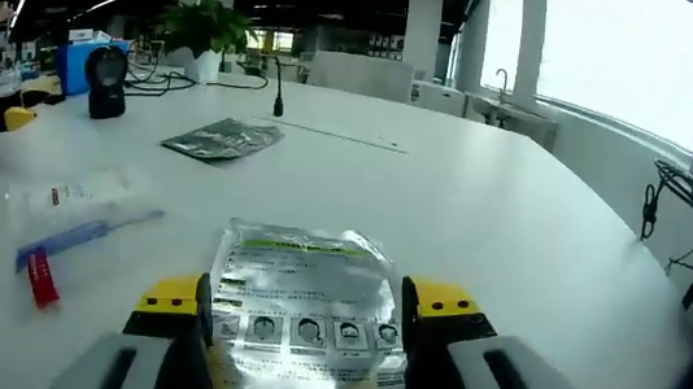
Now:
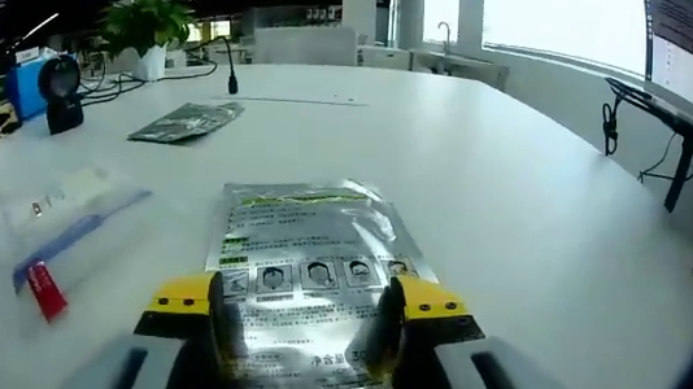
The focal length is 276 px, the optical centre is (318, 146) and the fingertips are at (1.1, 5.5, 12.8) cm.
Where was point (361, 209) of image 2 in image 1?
[361, 267]
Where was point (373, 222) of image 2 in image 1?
[370, 283]
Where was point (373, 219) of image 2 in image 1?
[371, 280]
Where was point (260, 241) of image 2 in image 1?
[256, 288]
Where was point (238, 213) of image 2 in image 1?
[239, 252]
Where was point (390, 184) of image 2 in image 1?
[404, 240]
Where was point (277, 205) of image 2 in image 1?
[279, 251]
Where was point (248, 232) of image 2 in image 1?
[246, 275]
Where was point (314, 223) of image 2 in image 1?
[313, 277]
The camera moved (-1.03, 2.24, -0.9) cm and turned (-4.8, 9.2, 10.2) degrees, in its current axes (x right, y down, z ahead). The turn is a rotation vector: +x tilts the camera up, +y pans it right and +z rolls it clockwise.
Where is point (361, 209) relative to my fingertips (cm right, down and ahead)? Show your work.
Match in image 1: (361, 267)
Lens distortion: too large to triangulate
Estimated depth: about 17.1 cm
Right of the camera: about 2.8 cm
Down from the camera: about 4.0 cm
Offset = (right, down, depth) - fingertips = (2.8, 4.0, 17.1) - (1.1, 5.5, 12.8) = (1.7, -1.5, 4.3) cm
Between the fingers? no
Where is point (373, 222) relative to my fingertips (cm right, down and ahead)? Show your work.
Match in image 1: (370, 283)
Lens distortion: too large to triangulate
Estimated depth: about 15.8 cm
Right of the camera: about 3.3 cm
Down from the camera: about 4.5 cm
Offset = (right, down, depth) - fingertips = (3.3, 4.5, 15.8) - (1.1, 5.5, 12.8) = (2.2, -1.0, 3.0) cm
Between the fingers? no
